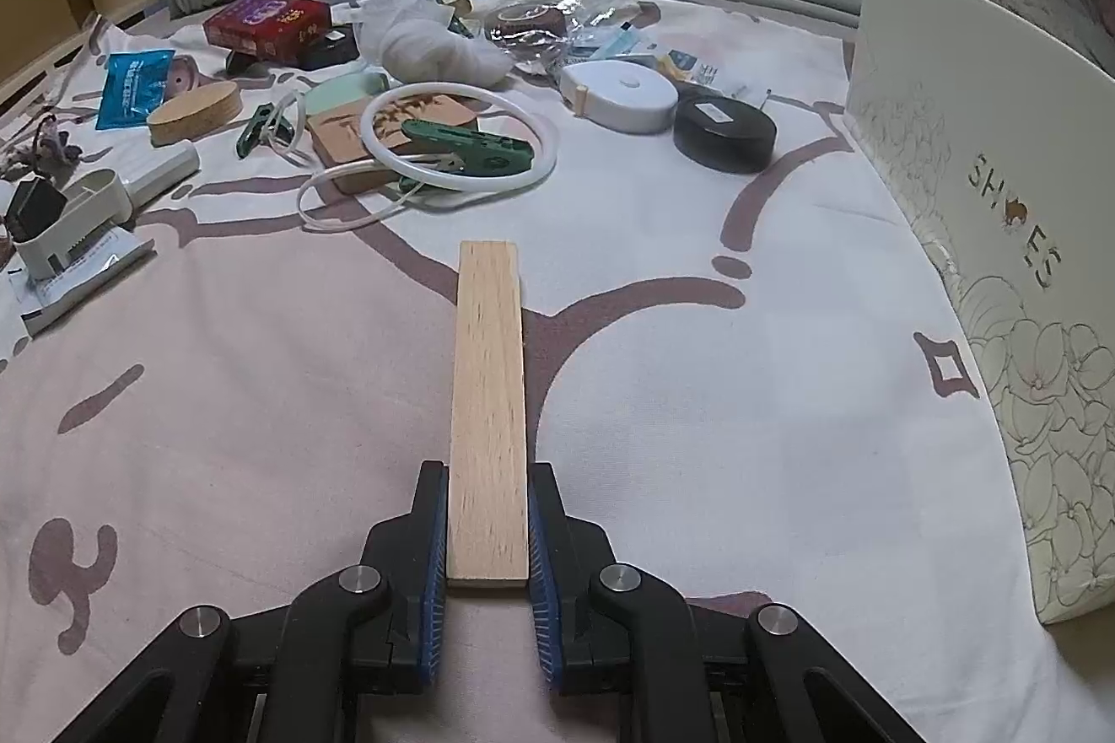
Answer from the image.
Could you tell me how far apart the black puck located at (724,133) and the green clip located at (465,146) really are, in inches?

about 4.4 inches

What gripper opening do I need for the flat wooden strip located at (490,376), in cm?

about 1.7 centimeters

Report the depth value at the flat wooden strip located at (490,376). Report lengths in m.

about 0.123 meters

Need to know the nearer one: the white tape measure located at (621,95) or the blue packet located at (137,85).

the white tape measure

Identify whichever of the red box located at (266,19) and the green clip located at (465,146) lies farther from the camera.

the red box

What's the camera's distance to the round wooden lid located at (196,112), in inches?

about 10.2 inches

